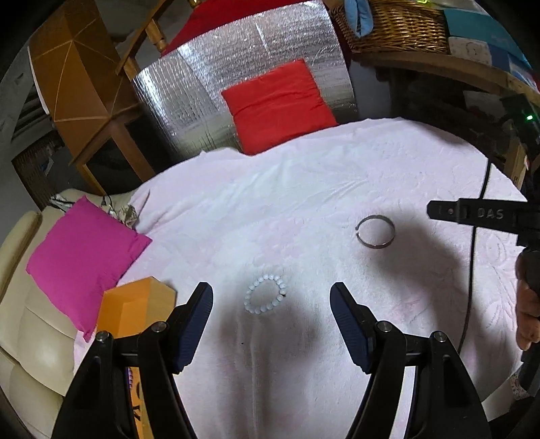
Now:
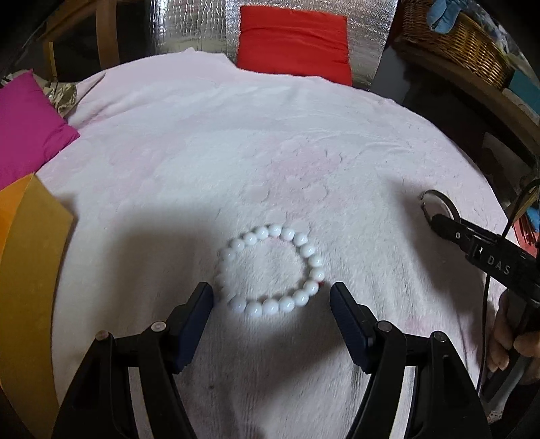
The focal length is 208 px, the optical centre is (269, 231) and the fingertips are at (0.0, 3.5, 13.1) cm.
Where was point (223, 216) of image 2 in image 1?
[246, 276]
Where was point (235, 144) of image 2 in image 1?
[246, 235]
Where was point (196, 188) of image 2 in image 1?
[233, 265]
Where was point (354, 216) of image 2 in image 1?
[306, 256]
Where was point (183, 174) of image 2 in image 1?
[225, 259]
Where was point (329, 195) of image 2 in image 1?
[293, 249]
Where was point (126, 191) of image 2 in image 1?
[200, 275]
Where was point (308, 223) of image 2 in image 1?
[282, 268]
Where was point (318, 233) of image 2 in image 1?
[286, 272]
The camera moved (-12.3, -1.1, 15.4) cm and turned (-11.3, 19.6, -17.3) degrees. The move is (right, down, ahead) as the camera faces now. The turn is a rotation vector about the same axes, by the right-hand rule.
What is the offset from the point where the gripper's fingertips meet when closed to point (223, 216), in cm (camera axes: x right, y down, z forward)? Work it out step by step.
Same point in image 1: (246, 276)
Lens distortion: small
Without the rotation = (246, 276) rotated by (11.3, -19.6, 17.3) degrees = (162, 216)
Disparity in x = 162 - 223 = -61 px
Pixels from centre = 162 - 269 = -107 px
Depth = (focal length * move right - pixels from centre * move ahead) / disparity = (208 * (-12.3) - (-107) * 15.4) / (-61) = (-2558.4 - (-1647.8)) / (-61) = -910.6 / (-61) = 14.9 cm
Right of the camera = (x - centre x) * depth / focal length = (223 - 269) * 14.9 / 208 = -3.3 cm
Down from the camera = (y - centre y) * depth / focal length = (216 - 231) * 14.9 / 208 = -1.1 cm
Offset = (right, down, depth) - fingertips = (-3.3, -1.1, 14.9) - (0.0, 3.5, 13.1) = (-3.3, -4.6, 1.8) cm
Is that point where the fingertips would close? no
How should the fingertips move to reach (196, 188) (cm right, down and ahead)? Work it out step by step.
Same point in image 1: (233, 265)
Lens distortion: small
Without the rotation = (233, 265) rotated by (11.3, -19.6, 17.3) degrees = (150, 200)
Disparity in x = 150 - 196 = -46 px
Pixels from centre = 150 - 269 = -119 px
Depth = (focal length * move right - pixels from centre * move ahead) / disparity = (208 * (-12.3) - (-119) * 15.4) / (-46) = (-2558.4 - (-1832.6)) / (-46) = -725.8 / (-46) = 15.8 cm
Right of the camera ~ -5.9 cm
Down from the camera ~ -3.5 cm
Offset = (right, down, depth) - fingertips = (-5.9, -3.5, 15.8) - (0.0, 3.5, 13.1) = (-5.9, -7.0, 2.7) cm
Is that point where the fingertips would close? no
